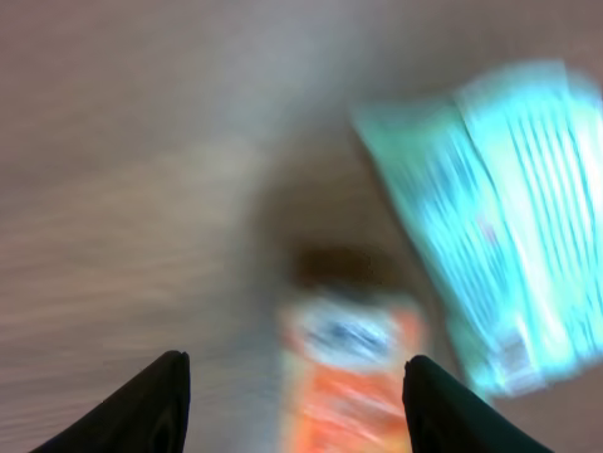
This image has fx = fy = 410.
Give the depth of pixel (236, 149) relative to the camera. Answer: Pixel (236, 149) sits about 17.3 centimetres away.
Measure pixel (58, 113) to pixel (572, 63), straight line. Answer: roughly 21.4 centimetres
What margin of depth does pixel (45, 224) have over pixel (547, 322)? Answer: Something like 2.5 centimetres.
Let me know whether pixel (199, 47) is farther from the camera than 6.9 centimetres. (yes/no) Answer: yes
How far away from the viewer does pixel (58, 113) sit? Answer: That's 17.4 centimetres.
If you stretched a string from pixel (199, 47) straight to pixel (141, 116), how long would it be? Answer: Approximately 3.8 centimetres.
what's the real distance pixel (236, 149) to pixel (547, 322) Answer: Best guess: 14.3 centimetres.
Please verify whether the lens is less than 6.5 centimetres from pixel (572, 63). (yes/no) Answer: no
